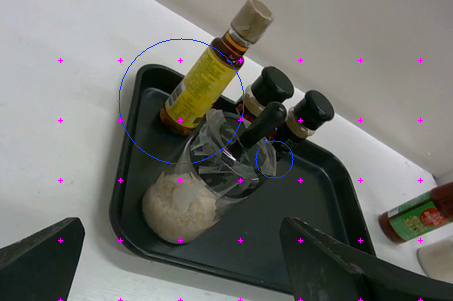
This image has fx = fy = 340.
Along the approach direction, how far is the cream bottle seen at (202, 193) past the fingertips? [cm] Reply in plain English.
For the fingertips to be even with the cream bottle seen at (202, 193), the arm must advance 7 cm.
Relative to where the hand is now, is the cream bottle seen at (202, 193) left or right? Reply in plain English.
With respect to the fingers, the cream bottle seen at (202, 193) is located on the right.
